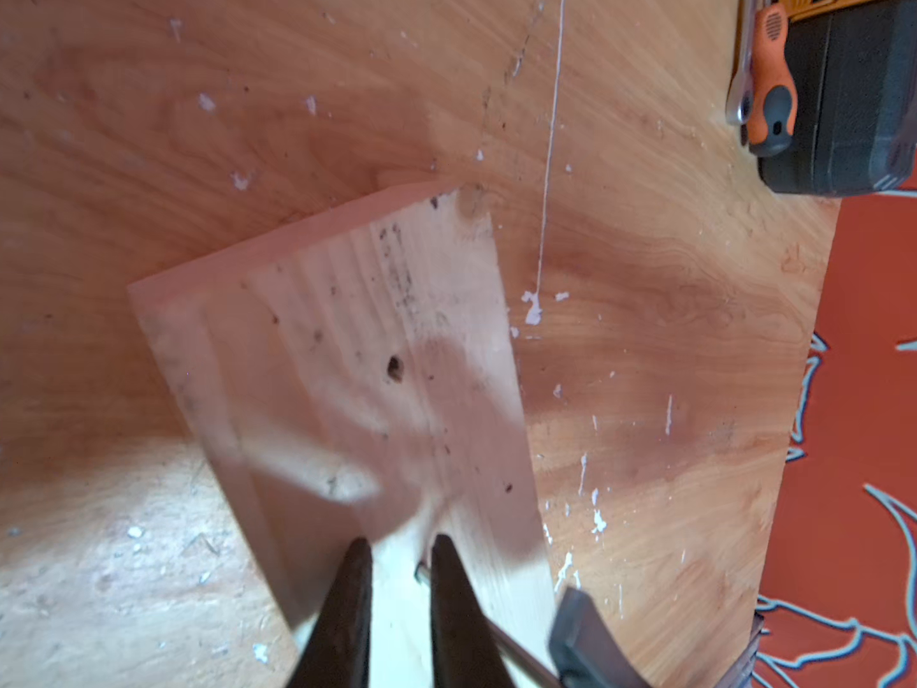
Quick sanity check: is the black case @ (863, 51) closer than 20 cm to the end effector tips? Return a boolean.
False
